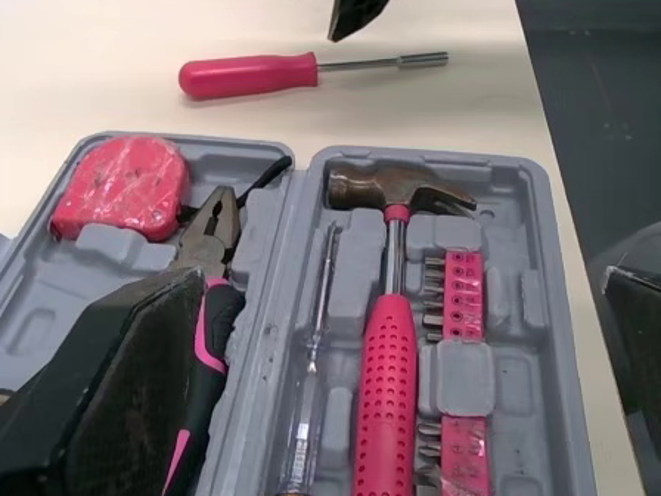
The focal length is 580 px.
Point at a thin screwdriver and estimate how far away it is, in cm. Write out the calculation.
Pixel: (208, 80)
Edge pixels: (179, 82), (448, 59)
Size in the image = √((448 - 179)² + (82 - 59)²) = 270 px
Real size ≈ 17.4 cm
Depth = focal length × real size / size in the image = 580 × 17.4 / 270 = 37.4 cm
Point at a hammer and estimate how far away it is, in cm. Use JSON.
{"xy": [394, 188], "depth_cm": 28.4}
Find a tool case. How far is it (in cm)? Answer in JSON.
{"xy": [21, 288], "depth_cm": 25.6}
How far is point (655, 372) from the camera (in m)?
0.09
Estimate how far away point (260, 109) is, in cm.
36.2
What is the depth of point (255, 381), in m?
0.22
